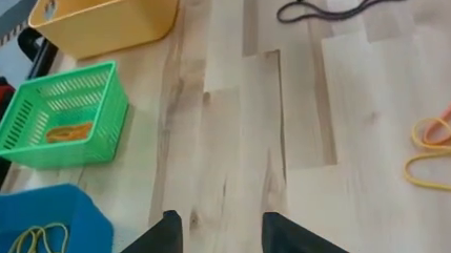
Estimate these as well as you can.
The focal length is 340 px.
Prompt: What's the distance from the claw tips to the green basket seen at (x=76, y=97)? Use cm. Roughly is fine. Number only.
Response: 38

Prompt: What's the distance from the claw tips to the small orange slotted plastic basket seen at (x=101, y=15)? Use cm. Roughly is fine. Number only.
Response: 40

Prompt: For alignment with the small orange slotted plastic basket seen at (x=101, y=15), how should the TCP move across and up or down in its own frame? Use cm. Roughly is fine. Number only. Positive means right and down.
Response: [-13, -9]

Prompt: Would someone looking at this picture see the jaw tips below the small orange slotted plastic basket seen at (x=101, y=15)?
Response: yes

